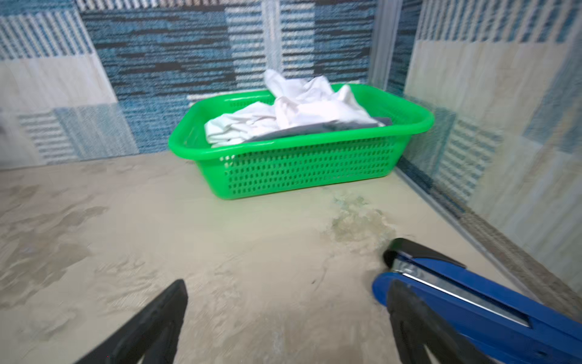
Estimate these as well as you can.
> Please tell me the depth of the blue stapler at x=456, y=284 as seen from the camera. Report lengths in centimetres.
~17.6 cm.
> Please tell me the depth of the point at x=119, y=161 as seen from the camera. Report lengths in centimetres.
~43.7 cm.
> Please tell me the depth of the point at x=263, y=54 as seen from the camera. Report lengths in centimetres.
~43.0 cm.
